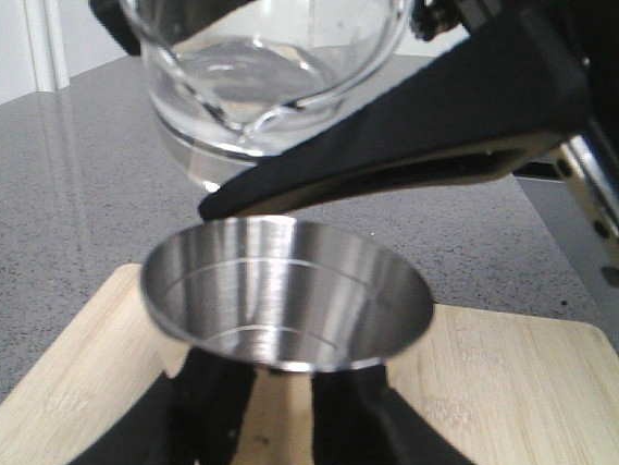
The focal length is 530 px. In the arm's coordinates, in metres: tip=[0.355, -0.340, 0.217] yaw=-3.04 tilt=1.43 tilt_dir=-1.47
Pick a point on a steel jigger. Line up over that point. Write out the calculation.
Steel jigger: at (286, 301)
Going straight down, the gripper lands at: (269, 392)
Offset right in the image ≈ 0.003 m
Offset up in the image ≈ 0.005 m
Image right, in the arm's axes = (cos(yaw), sin(yaw)) = (cos(-3.04), sin(-3.04)) = (-0.995, -0.101)
Image up, in the arm's axes = (-sin(yaw), cos(yaw)) = (0.101, -0.995)
Move = offset right × image right + offset up × image up = 0.003 × (-0.995, -0.101) + 0.005 × (0.101, -0.995) = (-0.002, -0.005) m
New position = tip + move = (0.355, -0.340) + (-0.002, -0.005) = (0.353, -0.345) m
Length of the move = √((-0.002)² + (-0.005)²) = 0.005 m
Lined up before moving (within 0.02 m)? 0.005 < 0.02, so yes
